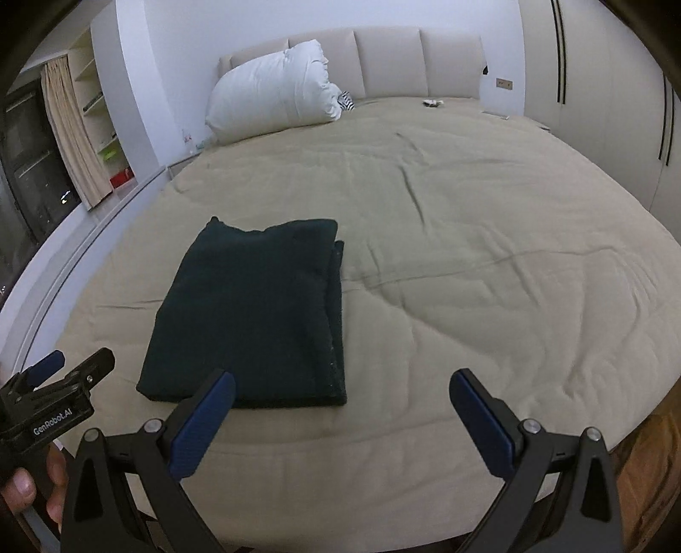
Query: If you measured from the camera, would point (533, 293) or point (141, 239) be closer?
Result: point (533, 293)
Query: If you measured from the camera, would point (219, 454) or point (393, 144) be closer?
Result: point (219, 454)
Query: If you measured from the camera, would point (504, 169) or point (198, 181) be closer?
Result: point (504, 169)
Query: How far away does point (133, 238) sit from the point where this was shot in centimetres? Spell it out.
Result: fifty-five centimetres
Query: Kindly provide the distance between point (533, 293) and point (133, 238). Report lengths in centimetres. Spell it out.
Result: eighty-eight centimetres
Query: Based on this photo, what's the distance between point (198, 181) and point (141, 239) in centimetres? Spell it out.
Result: thirty-one centimetres
